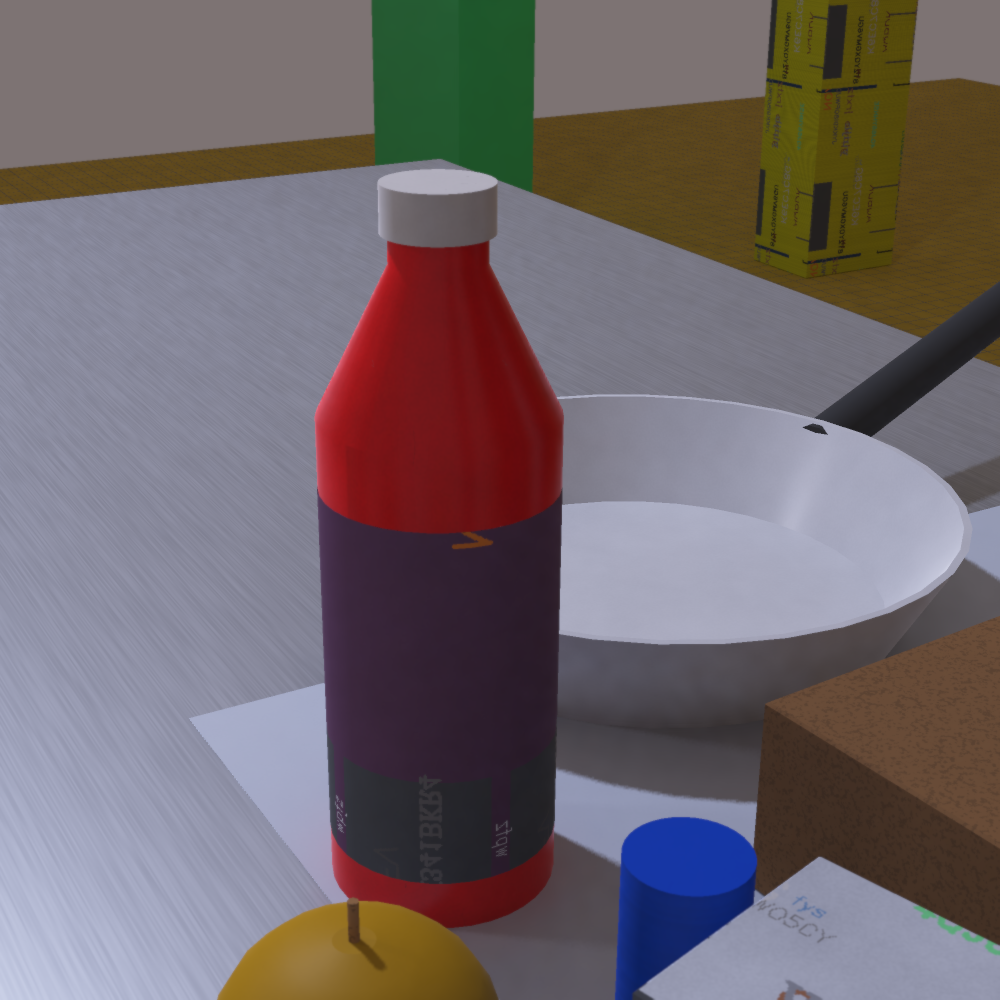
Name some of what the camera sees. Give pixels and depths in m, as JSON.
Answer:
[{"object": "pan", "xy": [748, 542], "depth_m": 0.690}]

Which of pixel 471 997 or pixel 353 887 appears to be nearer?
pixel 471 997

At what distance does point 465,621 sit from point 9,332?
24.86 inches

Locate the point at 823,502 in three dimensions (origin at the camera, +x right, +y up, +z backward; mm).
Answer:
(137, -1, -696)

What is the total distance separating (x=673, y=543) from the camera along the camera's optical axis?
689mm

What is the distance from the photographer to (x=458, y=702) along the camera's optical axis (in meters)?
0.43

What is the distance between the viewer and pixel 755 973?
12.16 inches

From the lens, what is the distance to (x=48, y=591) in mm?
652

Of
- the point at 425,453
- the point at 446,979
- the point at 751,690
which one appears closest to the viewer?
the point at 446,979

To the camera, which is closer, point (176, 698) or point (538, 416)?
point (538, 416)

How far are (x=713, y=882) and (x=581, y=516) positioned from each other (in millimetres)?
372

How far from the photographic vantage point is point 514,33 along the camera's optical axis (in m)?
3.63

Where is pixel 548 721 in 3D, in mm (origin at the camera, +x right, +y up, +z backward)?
(13, -61, -454)

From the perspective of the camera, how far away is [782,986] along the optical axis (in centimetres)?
30.6

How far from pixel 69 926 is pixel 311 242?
2.559 ft

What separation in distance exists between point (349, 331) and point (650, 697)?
1.594ft

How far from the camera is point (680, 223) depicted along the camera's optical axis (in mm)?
4186

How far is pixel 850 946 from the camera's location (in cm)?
31.7
